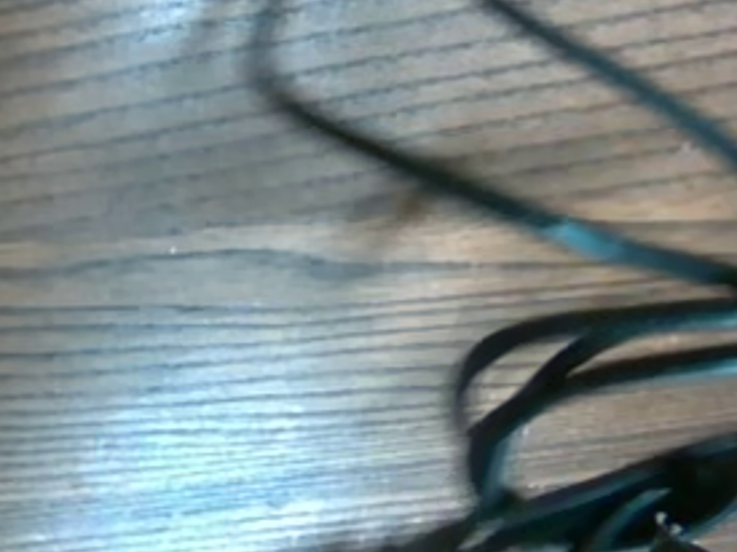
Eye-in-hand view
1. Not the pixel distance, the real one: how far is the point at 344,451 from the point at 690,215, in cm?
About 11.3 cm.
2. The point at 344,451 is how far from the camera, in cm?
24.4 cm from the camera.
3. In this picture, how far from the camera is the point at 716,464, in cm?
Roughly 28.6 cm.
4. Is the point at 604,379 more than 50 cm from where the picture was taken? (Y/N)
N
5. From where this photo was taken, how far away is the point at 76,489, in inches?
8.8 in, roughly.
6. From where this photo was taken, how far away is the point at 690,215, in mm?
The point at 690,215 sits about 249 mm away.
